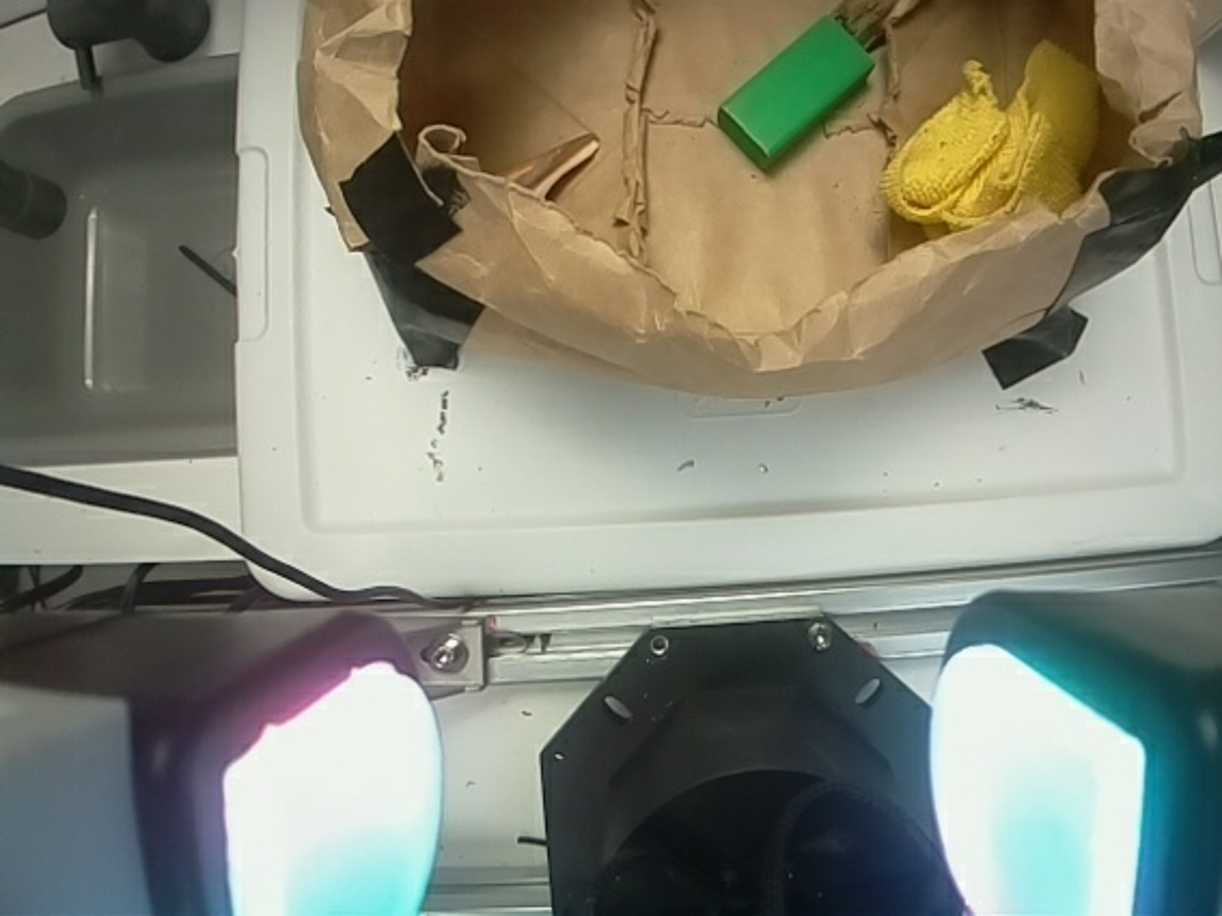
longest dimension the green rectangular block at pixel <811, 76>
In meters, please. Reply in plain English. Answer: A ruler laid along the green rectangular block at pixel <811, 76> would read about 0.064 m.
